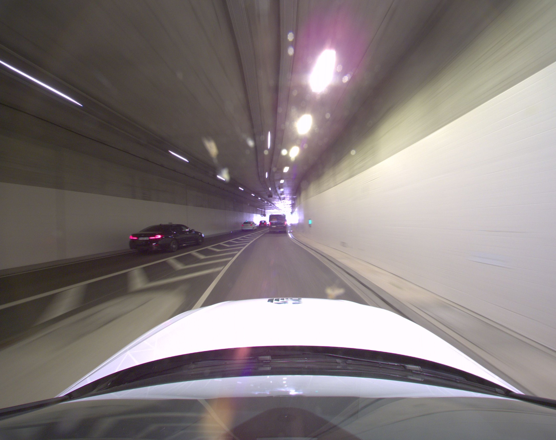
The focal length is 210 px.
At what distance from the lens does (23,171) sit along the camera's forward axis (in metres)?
7.86

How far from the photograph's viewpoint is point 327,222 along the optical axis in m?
11.4

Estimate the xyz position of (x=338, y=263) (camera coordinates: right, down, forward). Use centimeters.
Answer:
(189, 148, 695)

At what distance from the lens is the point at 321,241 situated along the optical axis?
41.5 feet

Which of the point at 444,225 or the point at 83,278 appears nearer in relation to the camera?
the point at 444,225

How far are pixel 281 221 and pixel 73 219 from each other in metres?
16.7

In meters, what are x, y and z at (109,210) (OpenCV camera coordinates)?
(-9.38, -0.42, 11.35)

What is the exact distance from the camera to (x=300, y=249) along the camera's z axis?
1061 cm

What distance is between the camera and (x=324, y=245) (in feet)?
38.2

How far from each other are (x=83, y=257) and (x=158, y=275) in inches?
255

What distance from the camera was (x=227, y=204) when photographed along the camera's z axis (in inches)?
1177

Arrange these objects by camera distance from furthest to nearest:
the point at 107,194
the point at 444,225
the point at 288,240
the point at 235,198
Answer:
1. the point at 235,198
2. the point at 288,240
3. the point at 107,194
4. the point at 444,225

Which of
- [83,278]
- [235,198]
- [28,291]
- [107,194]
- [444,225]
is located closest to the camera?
[444,225]

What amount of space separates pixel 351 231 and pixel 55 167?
12.8 meters

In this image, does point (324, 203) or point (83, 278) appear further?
point (324, 203)

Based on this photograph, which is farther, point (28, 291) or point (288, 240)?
point (288, 240)

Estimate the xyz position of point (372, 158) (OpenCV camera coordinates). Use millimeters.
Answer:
(2736, -1790, 6270)

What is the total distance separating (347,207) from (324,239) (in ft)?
12.5

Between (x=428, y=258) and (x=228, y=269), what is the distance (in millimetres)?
5265

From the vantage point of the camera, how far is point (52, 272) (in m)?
6.79

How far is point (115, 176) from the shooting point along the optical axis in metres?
11.8

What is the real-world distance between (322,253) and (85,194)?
11700 mm

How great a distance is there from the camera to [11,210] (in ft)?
24.6
